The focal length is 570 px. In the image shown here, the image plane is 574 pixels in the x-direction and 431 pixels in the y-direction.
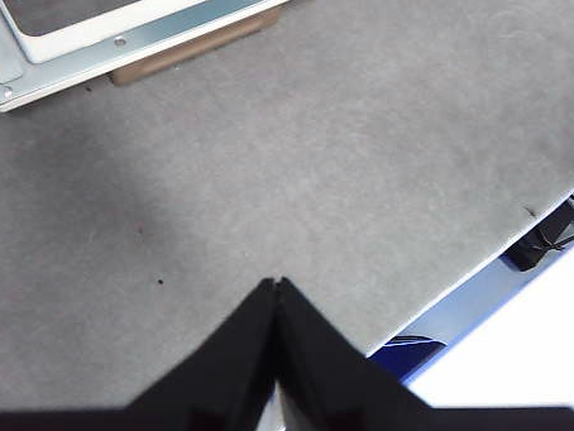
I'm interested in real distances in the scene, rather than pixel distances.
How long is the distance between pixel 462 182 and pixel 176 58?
0.227m

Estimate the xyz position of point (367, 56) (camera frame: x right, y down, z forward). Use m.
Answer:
(0.063, -0.125, 0.446)

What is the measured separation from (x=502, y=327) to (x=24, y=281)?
30.7cm

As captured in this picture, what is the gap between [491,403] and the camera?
375 millimetres

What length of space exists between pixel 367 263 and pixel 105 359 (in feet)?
0.575

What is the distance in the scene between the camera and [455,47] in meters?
0.463

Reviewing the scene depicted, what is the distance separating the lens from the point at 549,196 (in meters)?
0.431

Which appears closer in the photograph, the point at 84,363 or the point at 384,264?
the point at 84,363

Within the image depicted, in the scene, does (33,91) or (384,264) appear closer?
(33,91)

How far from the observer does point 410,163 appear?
42.0 centimetres

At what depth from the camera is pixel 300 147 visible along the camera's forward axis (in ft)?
1.342

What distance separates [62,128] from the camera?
383mm

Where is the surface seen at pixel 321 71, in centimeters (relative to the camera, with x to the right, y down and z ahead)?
(2.7, -11.0, 43.4)

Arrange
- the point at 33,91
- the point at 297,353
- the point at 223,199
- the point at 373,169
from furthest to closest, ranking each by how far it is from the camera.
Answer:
the point at 373,169 > the point at 223,199 > the point at 33,91 > the point at 297,353

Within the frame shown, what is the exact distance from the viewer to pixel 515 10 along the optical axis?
0.487 meters

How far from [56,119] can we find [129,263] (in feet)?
0.373

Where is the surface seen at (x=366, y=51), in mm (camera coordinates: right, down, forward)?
(62, -130, 447)

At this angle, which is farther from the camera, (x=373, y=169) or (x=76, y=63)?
(x=373, y=169)

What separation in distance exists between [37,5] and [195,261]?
0.225m

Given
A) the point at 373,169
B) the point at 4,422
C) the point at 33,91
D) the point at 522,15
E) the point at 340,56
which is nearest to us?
the point at 4,422

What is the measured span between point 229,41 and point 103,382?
0.835ft

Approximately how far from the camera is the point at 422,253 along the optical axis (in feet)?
1.307

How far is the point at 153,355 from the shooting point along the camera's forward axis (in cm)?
34.7
